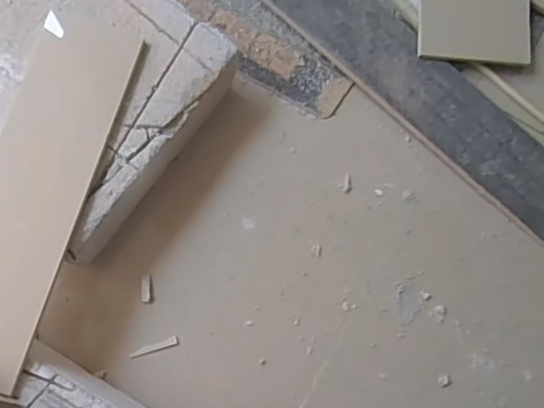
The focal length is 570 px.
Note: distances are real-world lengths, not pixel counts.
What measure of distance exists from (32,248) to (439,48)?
397mm

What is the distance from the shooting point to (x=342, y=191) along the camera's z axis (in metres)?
0.539

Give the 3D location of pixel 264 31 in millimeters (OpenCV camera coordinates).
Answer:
(-7, -166, 554)

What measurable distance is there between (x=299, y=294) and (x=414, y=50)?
0.253 metres

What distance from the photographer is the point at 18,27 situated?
1.528ft

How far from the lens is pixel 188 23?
48.0cm

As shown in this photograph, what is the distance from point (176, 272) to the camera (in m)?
0.518

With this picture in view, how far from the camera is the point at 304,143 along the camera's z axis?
0.542 m

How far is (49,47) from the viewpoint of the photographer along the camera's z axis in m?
0.465

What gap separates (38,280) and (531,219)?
435 mm

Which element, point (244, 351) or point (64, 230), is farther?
point (244, 351)

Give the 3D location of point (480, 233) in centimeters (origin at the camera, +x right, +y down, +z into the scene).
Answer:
(19.4, 2.8, 53.9)

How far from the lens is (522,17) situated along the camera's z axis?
1.758ft

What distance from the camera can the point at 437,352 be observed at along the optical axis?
1.716 ft

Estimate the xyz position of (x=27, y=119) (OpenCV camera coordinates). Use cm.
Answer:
(-19.6, -6.7, 45.4)

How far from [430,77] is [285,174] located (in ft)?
0.541

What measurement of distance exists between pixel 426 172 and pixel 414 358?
0.173 m

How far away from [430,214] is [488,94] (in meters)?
0.129

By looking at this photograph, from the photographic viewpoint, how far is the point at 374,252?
535mm

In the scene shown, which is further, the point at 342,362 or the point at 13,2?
the point at 342,362

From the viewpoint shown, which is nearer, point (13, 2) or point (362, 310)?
point (13, 2)
